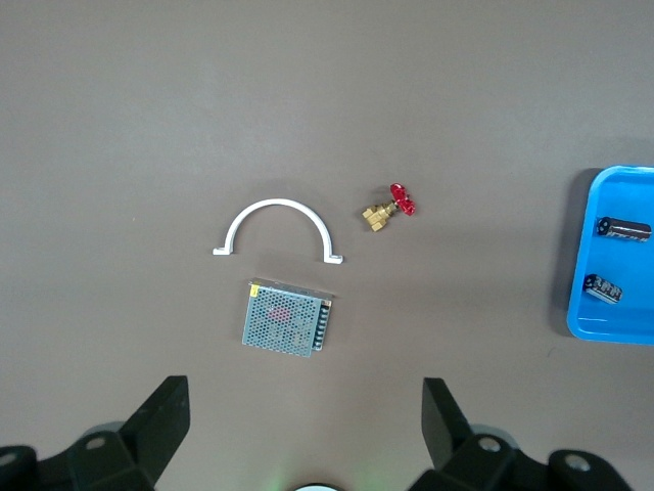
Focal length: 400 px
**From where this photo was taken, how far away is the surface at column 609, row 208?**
59.3 centimeters

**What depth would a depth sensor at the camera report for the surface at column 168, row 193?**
61.8 centimeters

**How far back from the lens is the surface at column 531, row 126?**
58.0 centimeters

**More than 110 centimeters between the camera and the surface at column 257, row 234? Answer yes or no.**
no

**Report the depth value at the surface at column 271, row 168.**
60.5 centimeters

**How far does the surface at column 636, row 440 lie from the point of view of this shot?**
65.9 centimeters

